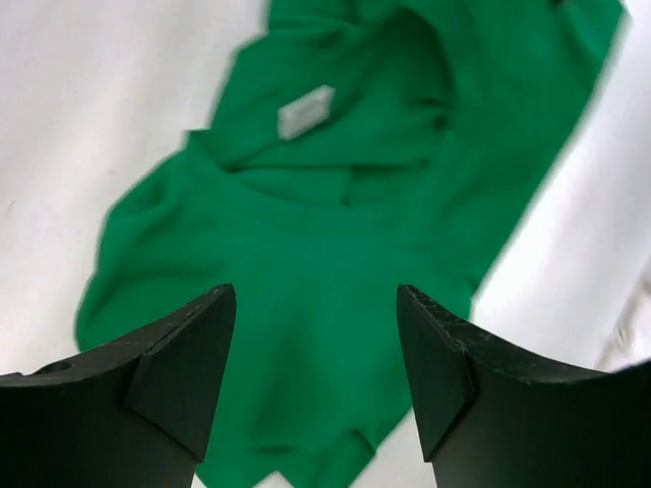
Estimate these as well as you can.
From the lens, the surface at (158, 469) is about 85 millimeters away.
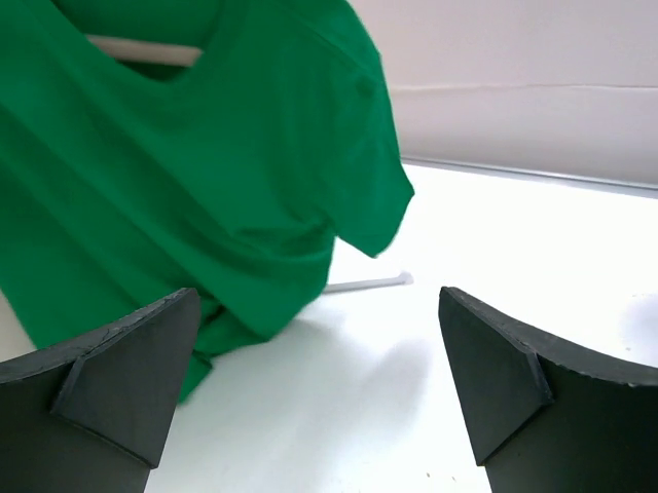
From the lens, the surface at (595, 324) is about 524 millimeters away.
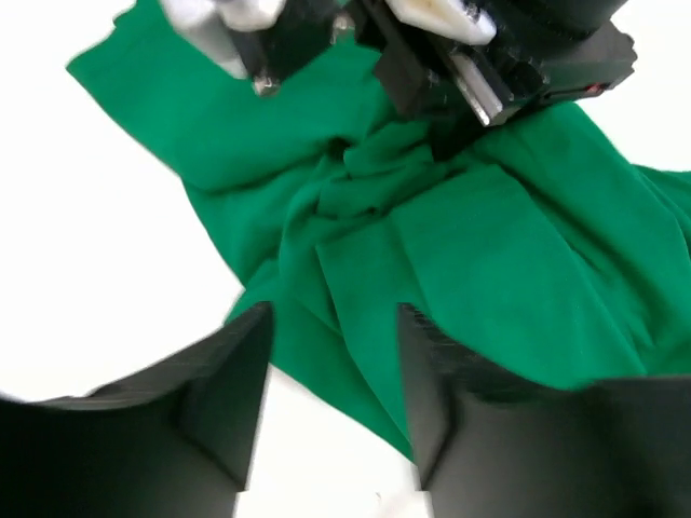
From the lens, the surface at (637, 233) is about 210 millimeters away.
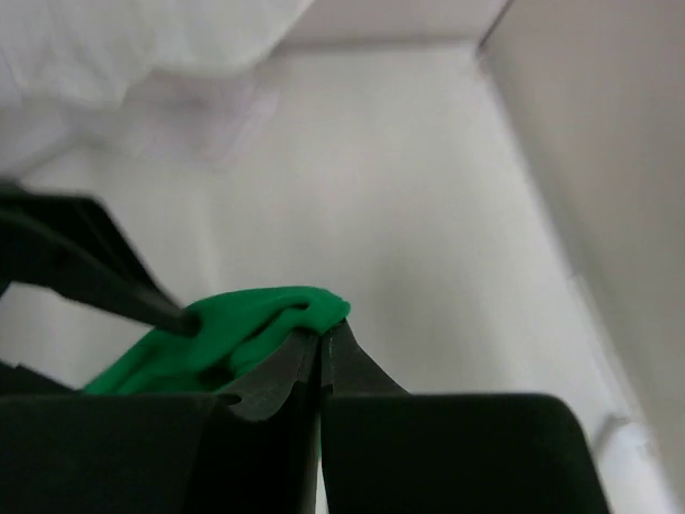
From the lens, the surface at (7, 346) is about 433 millimeters away.
